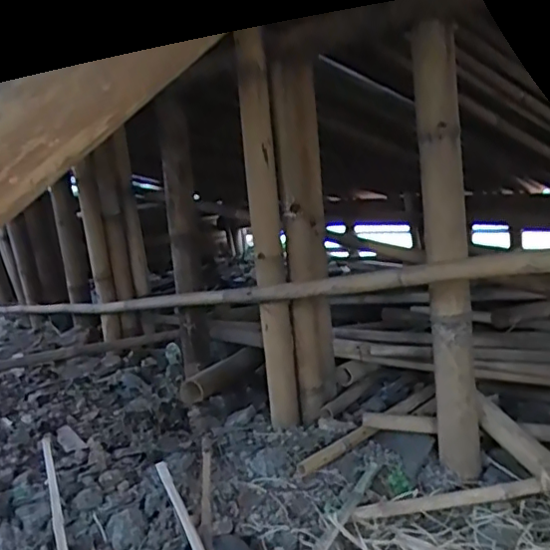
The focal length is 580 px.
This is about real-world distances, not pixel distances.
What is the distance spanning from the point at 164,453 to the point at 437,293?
82.5 cm

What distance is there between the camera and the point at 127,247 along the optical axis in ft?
7.294

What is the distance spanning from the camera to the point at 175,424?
67.07 inches

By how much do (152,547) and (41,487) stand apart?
38.4cm

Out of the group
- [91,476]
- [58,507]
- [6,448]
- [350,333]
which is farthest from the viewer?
[350,333]

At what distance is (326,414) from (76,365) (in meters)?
1.123

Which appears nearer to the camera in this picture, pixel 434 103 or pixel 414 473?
pixel 434 103

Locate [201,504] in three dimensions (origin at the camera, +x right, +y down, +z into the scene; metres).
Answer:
(-0.159, 0.499, 1.270)

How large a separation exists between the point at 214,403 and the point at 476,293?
2.933ft

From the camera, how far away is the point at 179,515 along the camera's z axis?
1.283 m

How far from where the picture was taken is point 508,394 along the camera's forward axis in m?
1.709

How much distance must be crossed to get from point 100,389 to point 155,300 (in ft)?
1.275

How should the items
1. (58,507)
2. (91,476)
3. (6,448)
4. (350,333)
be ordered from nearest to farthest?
(58,507) < (91,476) < (6,448) < (350,333)

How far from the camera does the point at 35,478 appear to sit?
4.794ft

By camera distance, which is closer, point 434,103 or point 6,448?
point 434,103

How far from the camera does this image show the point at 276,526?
1248mm

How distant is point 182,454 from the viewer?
153.6cm

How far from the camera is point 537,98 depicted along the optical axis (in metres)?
1.804

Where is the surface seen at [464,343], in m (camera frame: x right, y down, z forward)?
(0.436, 0.157, 1.341)

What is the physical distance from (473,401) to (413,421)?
226 millimetres

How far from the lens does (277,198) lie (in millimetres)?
1523

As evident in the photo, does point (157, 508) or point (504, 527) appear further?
point (157, 508)

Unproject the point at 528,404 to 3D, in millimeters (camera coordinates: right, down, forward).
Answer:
(733, 373, 1689)
